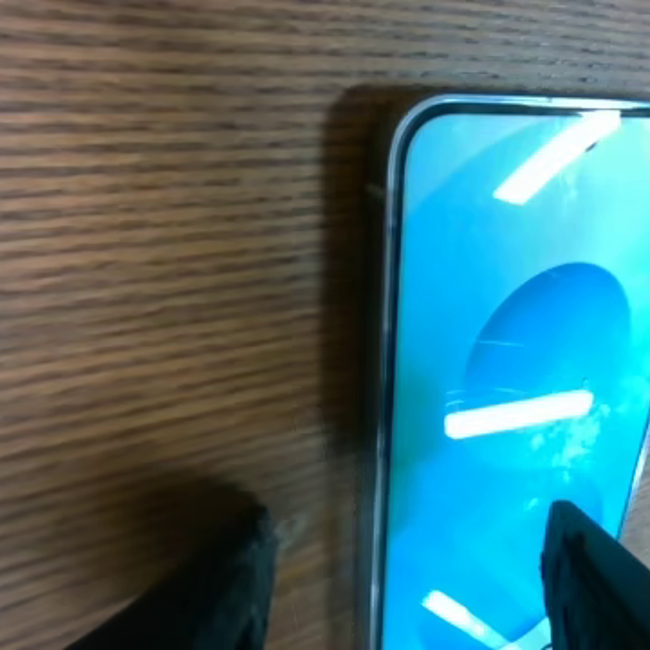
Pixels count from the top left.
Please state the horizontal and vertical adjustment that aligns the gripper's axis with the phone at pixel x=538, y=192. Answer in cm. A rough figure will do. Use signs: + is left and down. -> -2, -5
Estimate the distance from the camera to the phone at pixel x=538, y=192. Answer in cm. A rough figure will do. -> 9
